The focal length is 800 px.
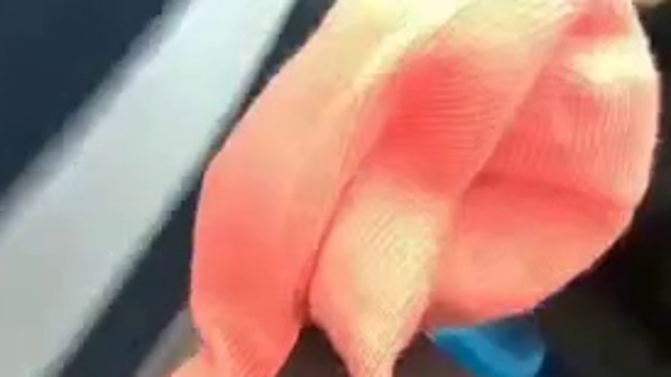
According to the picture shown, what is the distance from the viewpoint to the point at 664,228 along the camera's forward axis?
0.208 metres

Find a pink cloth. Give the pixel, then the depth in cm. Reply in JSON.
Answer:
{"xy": [439, 148], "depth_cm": 9.6}

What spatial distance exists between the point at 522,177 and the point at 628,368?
117 millimetres

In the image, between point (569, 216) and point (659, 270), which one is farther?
point (659, 270)

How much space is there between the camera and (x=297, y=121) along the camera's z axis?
102mm

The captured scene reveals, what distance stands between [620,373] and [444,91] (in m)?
0.136

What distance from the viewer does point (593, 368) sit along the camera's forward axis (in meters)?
0.205

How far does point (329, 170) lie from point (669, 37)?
0.213 meters

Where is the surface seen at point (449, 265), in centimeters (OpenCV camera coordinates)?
(1.5, 1.0, 10.4)

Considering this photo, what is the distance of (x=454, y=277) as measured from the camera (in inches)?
4.10

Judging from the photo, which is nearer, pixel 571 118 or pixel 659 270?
pixel 571 118

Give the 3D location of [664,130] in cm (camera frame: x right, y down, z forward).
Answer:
(8.8, -1.5, 22.0)

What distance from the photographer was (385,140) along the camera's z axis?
0.098m

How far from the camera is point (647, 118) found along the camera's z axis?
107 mm

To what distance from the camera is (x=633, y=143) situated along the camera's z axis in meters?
0.107

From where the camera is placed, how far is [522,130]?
10.4 cm
